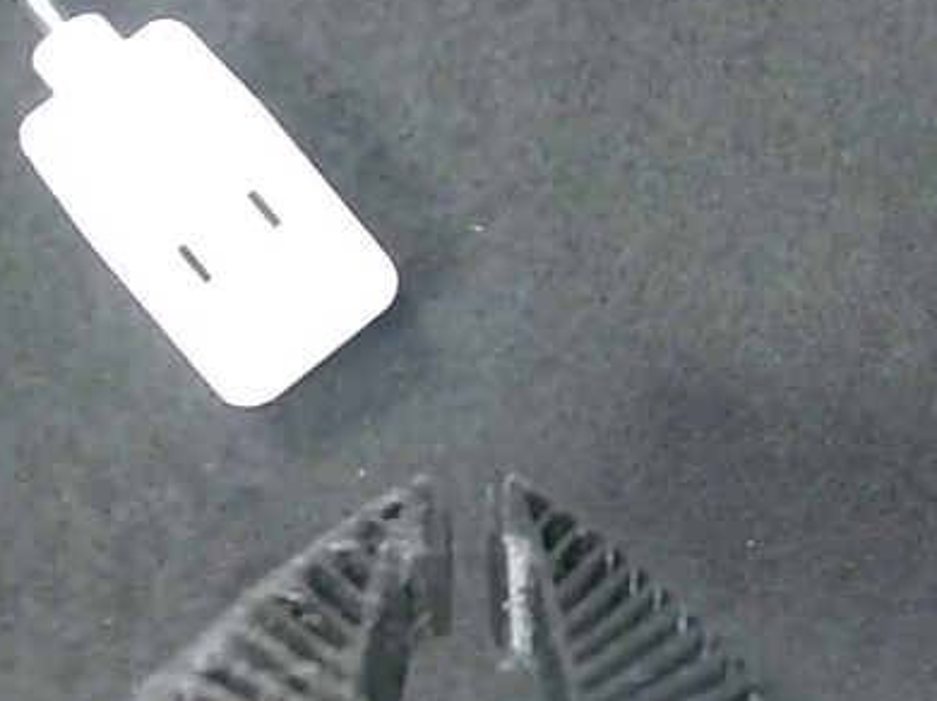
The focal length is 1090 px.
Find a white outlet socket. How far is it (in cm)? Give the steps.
Position in the image: (205, 246)
Opposite edges: (27, 155), (184, 25)
Size in pixels = sqrt((184 - 27)**2 + (155 - 25)**2) = 204 px
Actual size ~ 2.8 cm
Distance from the camera = focal length * actual size / size in pixels = 1090 * 2.8 / 204 = 15.0 cm
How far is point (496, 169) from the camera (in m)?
0.17
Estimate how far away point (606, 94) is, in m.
0.18
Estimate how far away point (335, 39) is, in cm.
17.1
